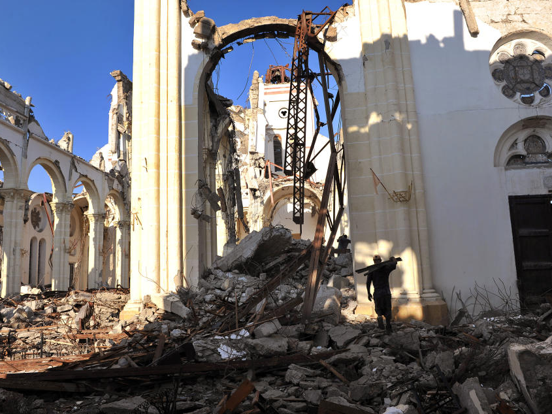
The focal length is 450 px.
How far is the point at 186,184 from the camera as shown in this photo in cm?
1063

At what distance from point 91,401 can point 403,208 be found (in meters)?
7.12

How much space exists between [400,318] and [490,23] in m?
7.22

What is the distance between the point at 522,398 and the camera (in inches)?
162

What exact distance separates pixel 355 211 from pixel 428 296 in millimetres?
2390

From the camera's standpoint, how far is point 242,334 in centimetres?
692

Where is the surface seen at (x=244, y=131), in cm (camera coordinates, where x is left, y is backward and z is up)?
(288, -4111, 693)

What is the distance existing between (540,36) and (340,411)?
10.4 metres

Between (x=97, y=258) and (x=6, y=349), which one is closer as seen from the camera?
(x=6, y=349)

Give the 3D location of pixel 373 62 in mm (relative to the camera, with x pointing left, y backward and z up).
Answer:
(-2307, -10556, 3408)

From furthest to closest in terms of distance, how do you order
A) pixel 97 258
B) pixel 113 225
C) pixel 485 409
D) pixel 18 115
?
pixel 113 225
pixel 97 258
pixel 18 115
pixel 485 409

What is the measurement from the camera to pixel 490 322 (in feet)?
25.7

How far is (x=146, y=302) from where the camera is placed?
965 cm

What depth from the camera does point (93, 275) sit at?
76.7 feet

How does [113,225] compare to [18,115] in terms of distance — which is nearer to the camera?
[18,115]

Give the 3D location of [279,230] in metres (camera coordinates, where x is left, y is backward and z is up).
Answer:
(-0.08, -11.32, -0.60)

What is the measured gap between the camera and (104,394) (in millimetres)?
5258

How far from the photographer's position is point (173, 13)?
1098 centimetres

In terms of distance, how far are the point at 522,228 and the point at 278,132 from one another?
103 feet

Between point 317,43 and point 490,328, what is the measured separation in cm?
726

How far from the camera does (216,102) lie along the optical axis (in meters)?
14.3

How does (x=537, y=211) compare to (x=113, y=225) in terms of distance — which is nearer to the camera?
(x=537, y=211)

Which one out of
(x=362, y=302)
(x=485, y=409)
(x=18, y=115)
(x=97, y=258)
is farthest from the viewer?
(x=97, y=258)
